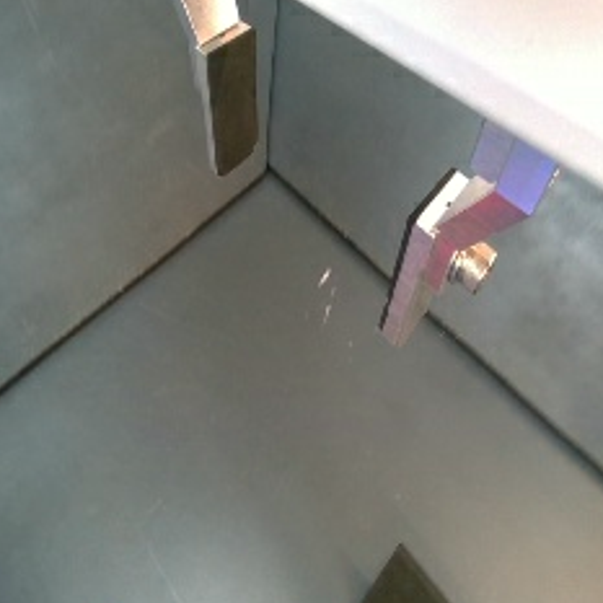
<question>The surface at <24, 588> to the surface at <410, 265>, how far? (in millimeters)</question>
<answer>289 millimeters</answer>
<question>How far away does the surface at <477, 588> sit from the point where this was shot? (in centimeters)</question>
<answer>26.5 centimeters</answer>
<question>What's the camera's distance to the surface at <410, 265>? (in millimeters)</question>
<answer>119 millimeters</answer>
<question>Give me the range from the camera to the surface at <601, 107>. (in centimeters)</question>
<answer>6.0 centimeters</answer>
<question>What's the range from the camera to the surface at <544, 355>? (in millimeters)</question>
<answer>315 millimeters</answer>
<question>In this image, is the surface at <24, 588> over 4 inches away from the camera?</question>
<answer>yes</answer>
